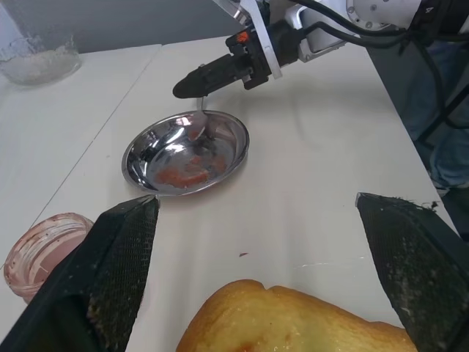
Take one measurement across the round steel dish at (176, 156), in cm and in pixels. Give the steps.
True size ≈ 13.9 cm
Edge pixels: (123, 174), (247, 132)
Size in the image = √((247 − 123)² + (174 − 132)²) = 131 px
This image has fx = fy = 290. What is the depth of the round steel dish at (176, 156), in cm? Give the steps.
Depth = focal length × true size ÷ size in the image = 290 × 13.9 ÷ 131 = 30.8 cm
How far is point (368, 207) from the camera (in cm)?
9.2
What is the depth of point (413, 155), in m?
0.281
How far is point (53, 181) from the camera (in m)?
0.350
